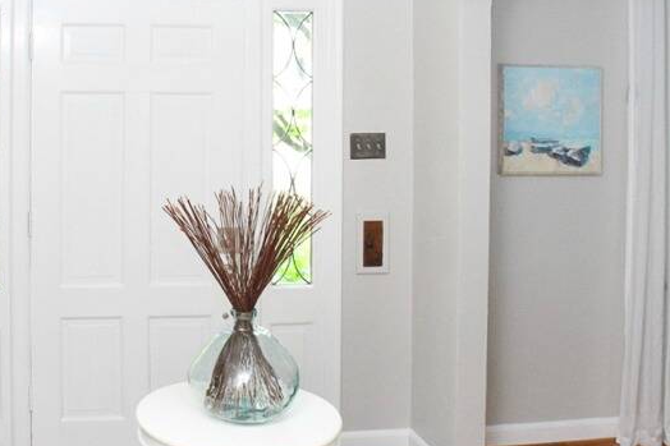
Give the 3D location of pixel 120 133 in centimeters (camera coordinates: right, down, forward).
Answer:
(-90, -38, 452)

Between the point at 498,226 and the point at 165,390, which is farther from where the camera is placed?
the point at 498,226

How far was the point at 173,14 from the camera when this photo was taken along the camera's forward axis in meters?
4.53

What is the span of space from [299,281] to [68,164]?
1.11 m

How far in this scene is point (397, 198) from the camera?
15.6ft

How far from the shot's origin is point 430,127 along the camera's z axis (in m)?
4.55

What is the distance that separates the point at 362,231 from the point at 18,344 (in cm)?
153

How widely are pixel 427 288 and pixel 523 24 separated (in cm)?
124

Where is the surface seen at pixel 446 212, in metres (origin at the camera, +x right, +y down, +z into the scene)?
(0.45, -0.04, 4.39)

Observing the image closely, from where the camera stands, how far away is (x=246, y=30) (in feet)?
15.0

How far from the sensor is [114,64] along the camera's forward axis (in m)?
4.49

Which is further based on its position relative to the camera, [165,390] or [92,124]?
[92,124]

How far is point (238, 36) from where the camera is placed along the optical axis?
4578 mm

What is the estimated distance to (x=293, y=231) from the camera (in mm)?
3090

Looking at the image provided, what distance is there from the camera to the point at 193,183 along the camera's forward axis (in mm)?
4589

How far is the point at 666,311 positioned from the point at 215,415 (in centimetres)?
256

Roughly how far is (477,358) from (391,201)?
818 mm

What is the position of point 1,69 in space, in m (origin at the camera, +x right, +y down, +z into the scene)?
(-1.36, -0.63, 4.39)

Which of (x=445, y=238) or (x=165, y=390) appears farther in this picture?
(x=445, y=238)

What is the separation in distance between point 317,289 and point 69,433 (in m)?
1.22

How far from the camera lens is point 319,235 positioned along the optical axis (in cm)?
471
